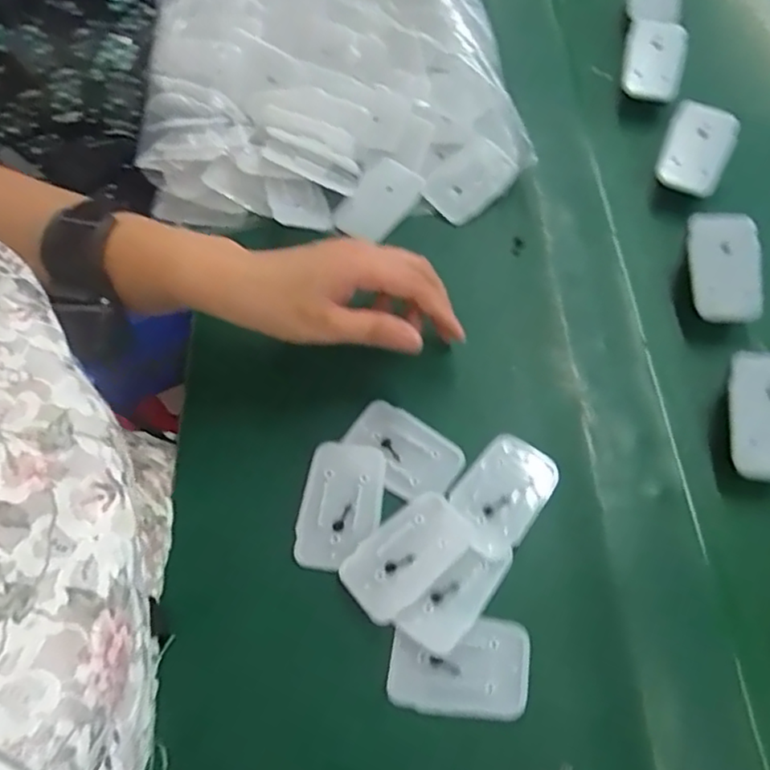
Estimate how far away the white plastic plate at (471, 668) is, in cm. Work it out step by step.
Endpoints: (388, 669), (529, 669)
Actual size ≈ 7.2 cm
Apparent size = 529 − 388 = 141 px
Focal length ≈ 640 px
Distance = focal length × actual size / apparent size = 640 × 7.2 / 141 = 32.7 cm
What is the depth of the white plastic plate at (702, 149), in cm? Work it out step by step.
Endpoints: (711, 106), (680, 193)
Actual size ≈ 6.9 cm
Apparent size = √((711 − 680)² + (193 − 106)²) = 92 px
Distance = focal length × actual size / apparent size = 640 × 6.9 / 92 = 48.0 cm
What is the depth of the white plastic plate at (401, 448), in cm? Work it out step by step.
Endpoints: (354, 421), (449, 487)
Actual size ≈ 6.9 cm
Apparent size = √((449 − 354)² + (487 − 421)²) = 116 px
Distance = focal length × actual size / apparent size = 640 × 6.9 / 116 = 38.1 cm
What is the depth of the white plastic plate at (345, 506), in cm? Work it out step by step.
Endpoints: (353, 444), (328, 572)
Actual size ≈ 7.4 cm
Apparent size = √((353 − 328)² + (572 − 444)²) = 130 px
Distance = focal length × actual size / apparent size = 640 × 7.4 / 130 = 36.4 cm
